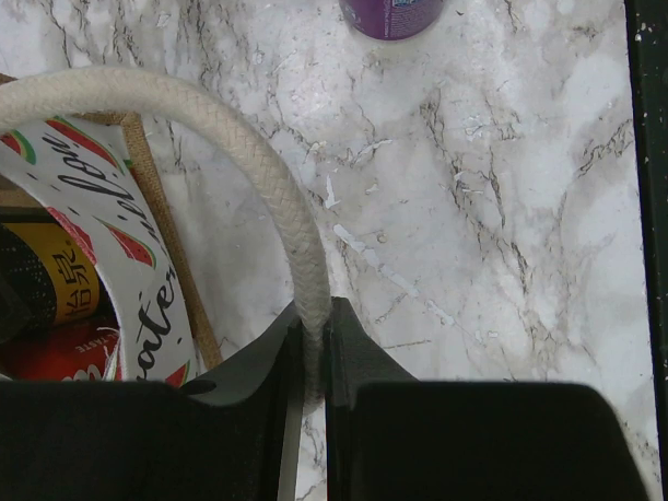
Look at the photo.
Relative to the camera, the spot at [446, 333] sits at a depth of 25.1 cm.
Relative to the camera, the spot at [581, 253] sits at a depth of 24.2 cm.
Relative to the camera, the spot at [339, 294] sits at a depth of 26.0 cm.
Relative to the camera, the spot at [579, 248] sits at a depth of 24.2 cm.
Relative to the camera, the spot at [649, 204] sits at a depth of 23.7 cm.
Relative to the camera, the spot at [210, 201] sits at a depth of 27.1 cm.
